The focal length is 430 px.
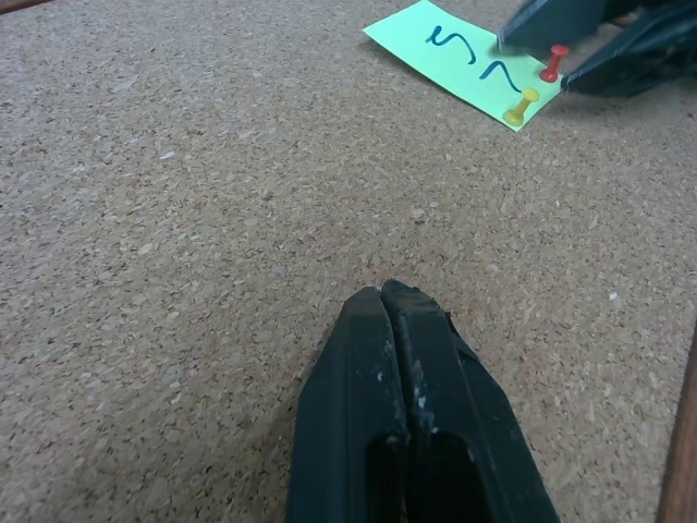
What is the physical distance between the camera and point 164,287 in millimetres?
102

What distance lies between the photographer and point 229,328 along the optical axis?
0.097 m

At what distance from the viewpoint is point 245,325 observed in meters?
0.098

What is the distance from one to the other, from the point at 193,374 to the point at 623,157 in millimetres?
162

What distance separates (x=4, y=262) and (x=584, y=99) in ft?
0.679

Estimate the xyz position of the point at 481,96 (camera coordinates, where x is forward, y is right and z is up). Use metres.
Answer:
(0.168, 0.052, 0.066)

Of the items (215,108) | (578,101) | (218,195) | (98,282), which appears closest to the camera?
(98,282)

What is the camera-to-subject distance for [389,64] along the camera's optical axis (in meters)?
0.175

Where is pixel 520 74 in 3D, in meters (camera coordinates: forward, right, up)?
(0.180, 0.072, 0.080)

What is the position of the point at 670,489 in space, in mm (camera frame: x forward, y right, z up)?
(88, 66, -47)

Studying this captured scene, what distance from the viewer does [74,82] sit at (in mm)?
145

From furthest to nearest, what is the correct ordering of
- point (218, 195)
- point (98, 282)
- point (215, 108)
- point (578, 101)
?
point (578, 101) > point (215, 108) > point (218, 195) > point (98, 282)

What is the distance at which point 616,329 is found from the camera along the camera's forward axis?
0.361 ft

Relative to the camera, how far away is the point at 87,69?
0.150 metres

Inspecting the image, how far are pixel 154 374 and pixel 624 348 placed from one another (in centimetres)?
11.1

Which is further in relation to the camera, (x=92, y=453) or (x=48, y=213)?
(x=48, y=213)

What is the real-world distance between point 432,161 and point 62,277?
4.32 inches

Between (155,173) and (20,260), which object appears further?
(155,173)

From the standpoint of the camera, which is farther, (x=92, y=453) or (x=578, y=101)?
(x=578, y=101)

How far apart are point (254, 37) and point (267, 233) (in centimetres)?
10.6

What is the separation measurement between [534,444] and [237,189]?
0.098 m

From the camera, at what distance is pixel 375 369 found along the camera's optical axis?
69mm

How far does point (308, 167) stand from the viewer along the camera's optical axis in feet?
0.434
